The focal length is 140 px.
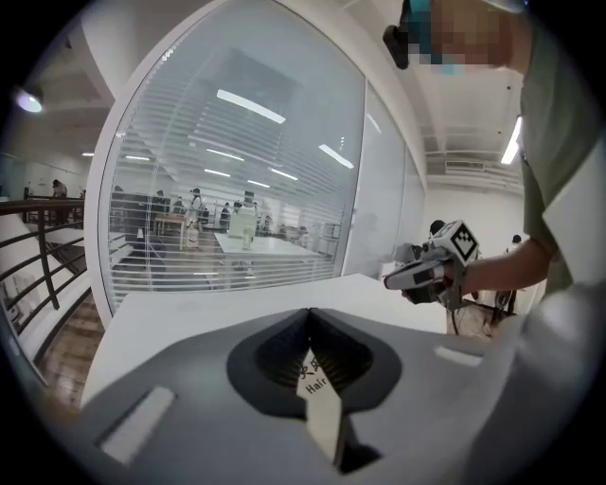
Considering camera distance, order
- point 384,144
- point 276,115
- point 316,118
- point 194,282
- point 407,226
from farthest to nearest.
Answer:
point 407,226, point 384,144, point 316,118, point 276,115, point 194,282

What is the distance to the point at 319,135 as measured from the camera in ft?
1.917

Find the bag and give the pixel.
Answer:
(320, 399)

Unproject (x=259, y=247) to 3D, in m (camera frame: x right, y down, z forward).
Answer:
(-0.162, 0.021, 0.506)

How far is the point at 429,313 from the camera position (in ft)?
1.532

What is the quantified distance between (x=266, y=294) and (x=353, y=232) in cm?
62.8

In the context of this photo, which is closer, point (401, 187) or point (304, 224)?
point (304, 224)

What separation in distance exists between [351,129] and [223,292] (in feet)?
3.448

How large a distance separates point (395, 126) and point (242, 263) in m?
1.894

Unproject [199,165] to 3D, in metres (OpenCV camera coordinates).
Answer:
(-0.310, -0.227, 0.336)

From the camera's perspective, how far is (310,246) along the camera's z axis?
2.190 ft

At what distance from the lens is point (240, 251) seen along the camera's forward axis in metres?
0.459

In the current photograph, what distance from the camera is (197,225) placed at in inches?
14.36

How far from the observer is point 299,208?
0.596m

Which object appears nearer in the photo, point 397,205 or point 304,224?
point 304,224

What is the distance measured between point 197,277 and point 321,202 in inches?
23.07

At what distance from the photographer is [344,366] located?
6.1 cm

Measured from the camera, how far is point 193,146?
12.22 inches
